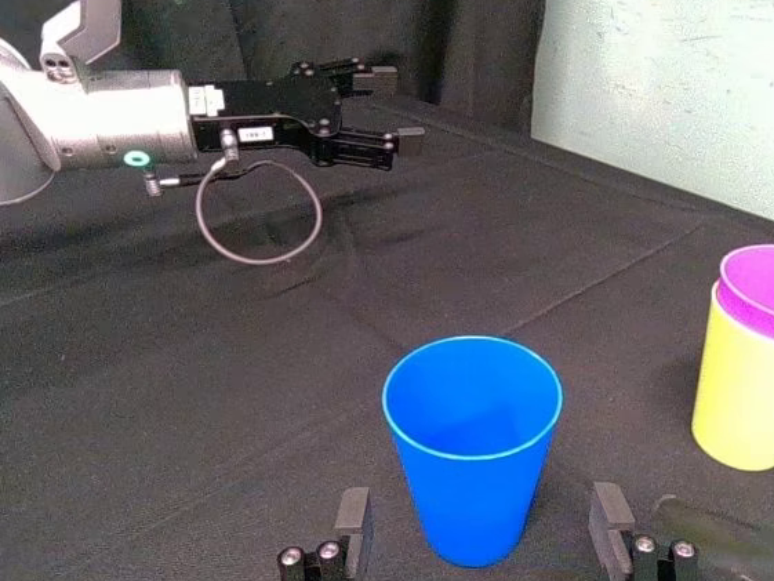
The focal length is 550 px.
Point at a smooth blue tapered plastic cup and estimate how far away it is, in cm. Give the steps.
Location: (473, 403)
Edge pixels: (428, 539), (492, 336)
Apparent span = √((492 − 428)² + (539 − 336)²) = 213 px
Real span ≈ 8.8 cm
Depth = focal length × real span / apparent span = 550 × 8.8 / 213 = 22.7 cm
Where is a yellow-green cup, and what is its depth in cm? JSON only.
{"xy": [765, 387], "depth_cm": 22.5}
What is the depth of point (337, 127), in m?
0.35
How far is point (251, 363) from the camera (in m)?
0.34
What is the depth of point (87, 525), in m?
0.25
